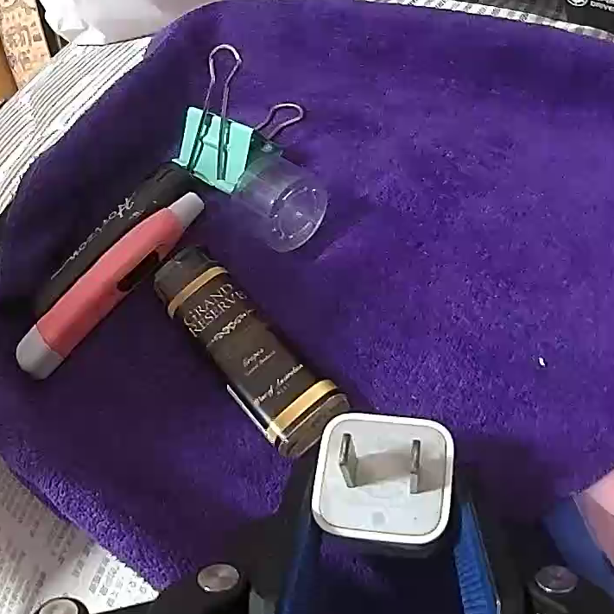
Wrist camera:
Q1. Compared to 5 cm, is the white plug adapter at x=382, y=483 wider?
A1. no

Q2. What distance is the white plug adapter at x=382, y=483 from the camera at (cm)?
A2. 10.6

